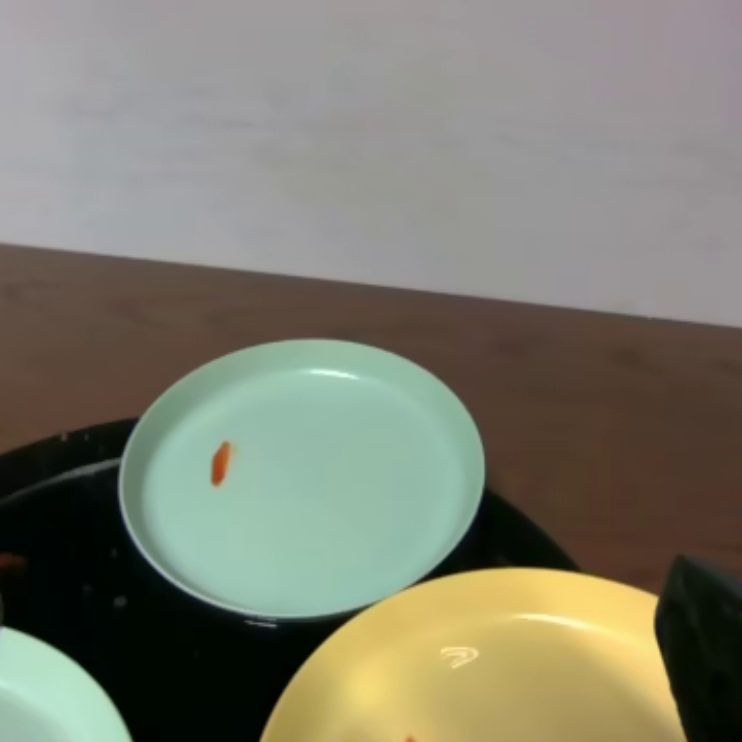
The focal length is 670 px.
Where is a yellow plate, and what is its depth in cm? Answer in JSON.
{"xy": [532, 660], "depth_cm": 26.4}
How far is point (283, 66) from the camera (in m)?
0.54
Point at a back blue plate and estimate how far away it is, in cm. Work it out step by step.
Pixel: (299, 479)
Endpoints: (120, 479), (483, 479)
Span in pixels = 483 - 120 = 363 px
Physical span ≈ 18.3 cm
Distance = focal length × physical span / span in pixels = 670 × 18.3 / 363 = 33.8 cm
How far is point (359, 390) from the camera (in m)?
0.40
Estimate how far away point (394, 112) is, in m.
0.54
